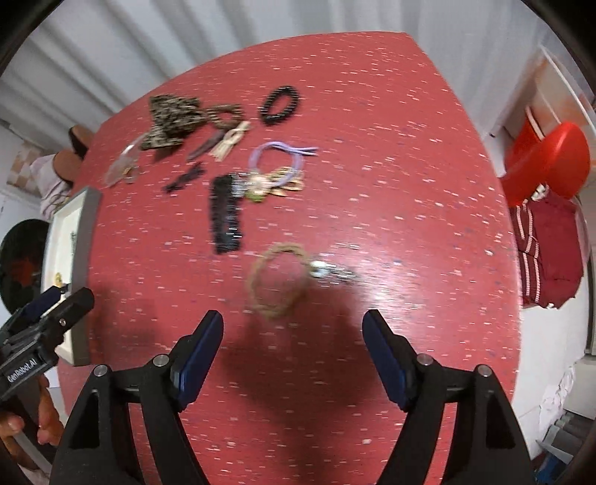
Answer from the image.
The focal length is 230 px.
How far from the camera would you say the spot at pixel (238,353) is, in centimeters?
17.7 cm
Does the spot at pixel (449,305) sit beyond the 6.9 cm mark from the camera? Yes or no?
Yes
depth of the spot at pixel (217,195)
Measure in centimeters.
20.5 cm
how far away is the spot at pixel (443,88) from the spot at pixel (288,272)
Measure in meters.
0.304 m
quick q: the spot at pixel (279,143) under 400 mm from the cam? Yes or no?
Yes
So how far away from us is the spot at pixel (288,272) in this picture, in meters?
0.182 m
